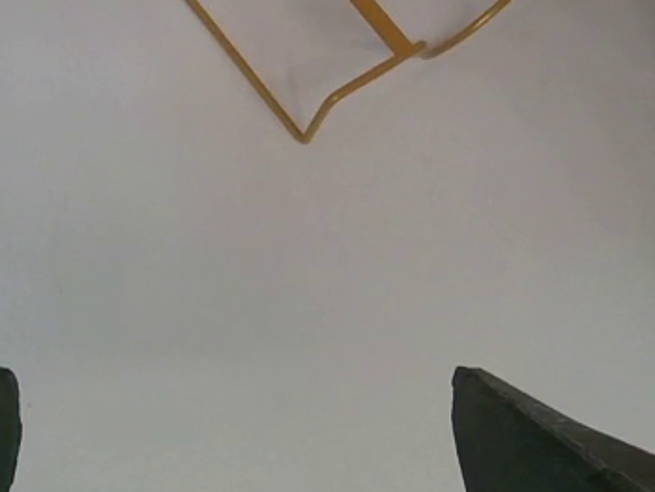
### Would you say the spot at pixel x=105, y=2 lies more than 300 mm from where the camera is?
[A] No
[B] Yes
[B] Yes

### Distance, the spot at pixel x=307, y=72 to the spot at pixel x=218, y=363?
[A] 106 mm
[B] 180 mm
[B] 180 mm

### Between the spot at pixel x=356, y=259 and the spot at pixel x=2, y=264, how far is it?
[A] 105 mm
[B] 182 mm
[B] 182 mm

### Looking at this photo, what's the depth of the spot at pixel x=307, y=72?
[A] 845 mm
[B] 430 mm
[B] 430 mm

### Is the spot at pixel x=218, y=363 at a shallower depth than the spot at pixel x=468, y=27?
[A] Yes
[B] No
[A] Yes

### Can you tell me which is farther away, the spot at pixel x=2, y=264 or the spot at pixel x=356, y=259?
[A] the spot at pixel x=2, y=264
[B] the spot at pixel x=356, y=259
[B] the spot at pixel x=356, y=259

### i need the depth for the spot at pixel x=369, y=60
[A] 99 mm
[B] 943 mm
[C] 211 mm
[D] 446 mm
[D] 446 mm

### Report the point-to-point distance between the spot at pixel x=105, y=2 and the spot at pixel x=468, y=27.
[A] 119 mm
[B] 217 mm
[B] 217 mm

